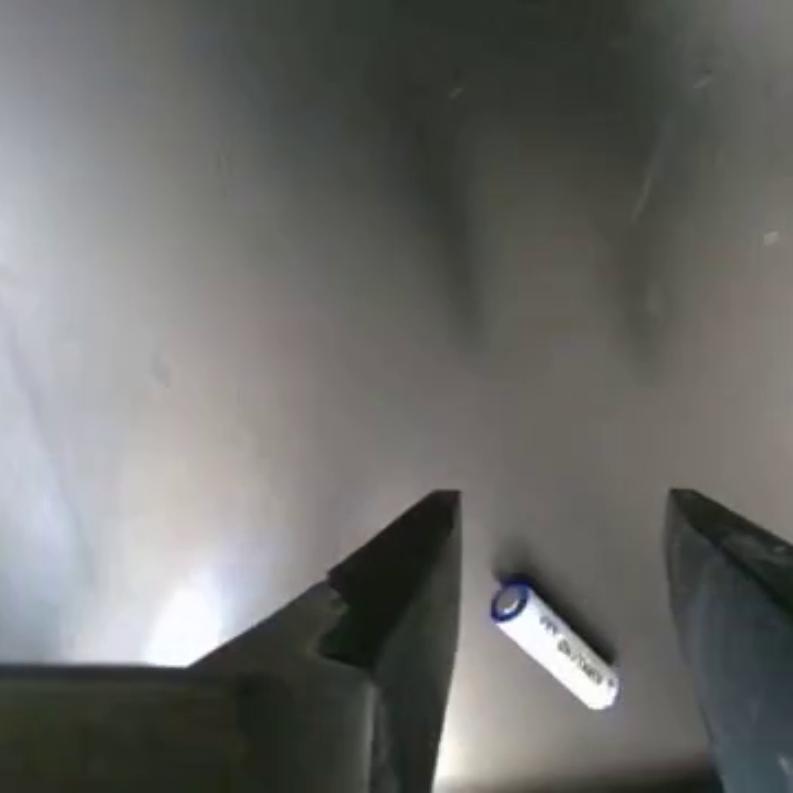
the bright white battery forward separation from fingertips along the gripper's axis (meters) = 0.04
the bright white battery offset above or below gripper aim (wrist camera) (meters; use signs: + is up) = -0.05
